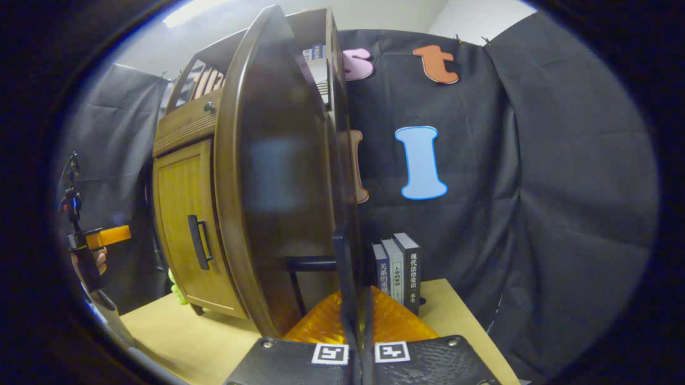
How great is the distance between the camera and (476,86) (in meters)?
0.653

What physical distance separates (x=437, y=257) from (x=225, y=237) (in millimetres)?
756

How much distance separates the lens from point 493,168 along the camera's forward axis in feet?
2.107

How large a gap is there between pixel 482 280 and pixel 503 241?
0.216 metres

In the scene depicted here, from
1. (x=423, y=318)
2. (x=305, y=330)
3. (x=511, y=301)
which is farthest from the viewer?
(x=511, y=301)

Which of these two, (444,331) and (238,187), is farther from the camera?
(444,331)

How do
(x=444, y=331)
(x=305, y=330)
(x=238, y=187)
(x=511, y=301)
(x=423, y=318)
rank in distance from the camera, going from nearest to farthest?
(x=305, y=330)
(x=238, y=187)
(x=444, y=331)
(x=423, y=318)
(x=511, y=301)

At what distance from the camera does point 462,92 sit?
2.197ft

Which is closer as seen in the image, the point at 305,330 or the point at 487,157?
the point at 305,330

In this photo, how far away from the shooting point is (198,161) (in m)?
0.385

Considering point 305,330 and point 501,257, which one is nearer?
point 305,330

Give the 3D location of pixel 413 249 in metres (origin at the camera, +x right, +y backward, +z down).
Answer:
(0.161, -0.425, 0.148)

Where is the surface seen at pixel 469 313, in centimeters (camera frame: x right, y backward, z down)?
(36.4, -40.0, 39.8)

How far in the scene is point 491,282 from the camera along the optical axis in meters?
0.630

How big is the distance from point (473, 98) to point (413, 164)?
0.483m

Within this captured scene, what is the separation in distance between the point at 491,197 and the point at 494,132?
1.030ft

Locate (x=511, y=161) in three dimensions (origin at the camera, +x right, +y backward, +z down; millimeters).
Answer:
(690, -610, -165)

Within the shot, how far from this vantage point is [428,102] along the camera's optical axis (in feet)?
2.280

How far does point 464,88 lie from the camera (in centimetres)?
66.8

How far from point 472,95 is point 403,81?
322 mm

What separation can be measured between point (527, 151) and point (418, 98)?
0.522 metres

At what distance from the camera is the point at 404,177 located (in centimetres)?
69.8

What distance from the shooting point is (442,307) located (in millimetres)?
469
